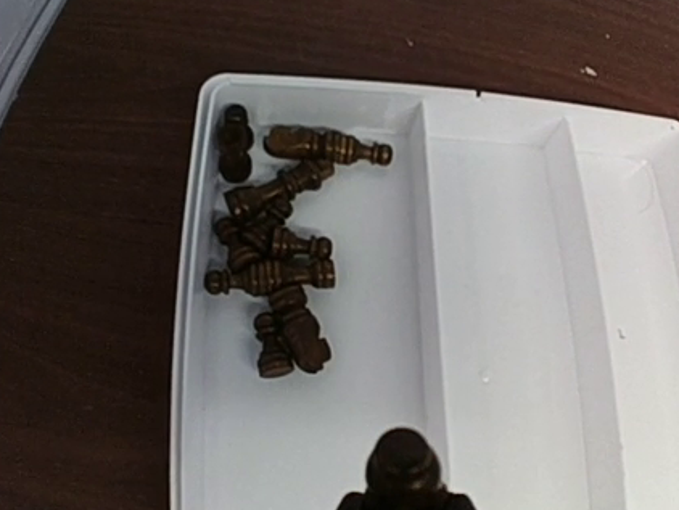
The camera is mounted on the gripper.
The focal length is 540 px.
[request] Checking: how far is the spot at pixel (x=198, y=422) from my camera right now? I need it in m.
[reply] 0.22
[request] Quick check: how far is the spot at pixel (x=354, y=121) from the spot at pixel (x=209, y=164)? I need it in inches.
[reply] 3
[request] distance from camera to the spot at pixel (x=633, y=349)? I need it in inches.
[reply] 10
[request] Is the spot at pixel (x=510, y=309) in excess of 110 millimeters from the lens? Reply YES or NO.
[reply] YES
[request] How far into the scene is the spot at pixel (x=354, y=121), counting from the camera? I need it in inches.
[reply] 11
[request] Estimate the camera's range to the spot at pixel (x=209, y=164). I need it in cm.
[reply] 24
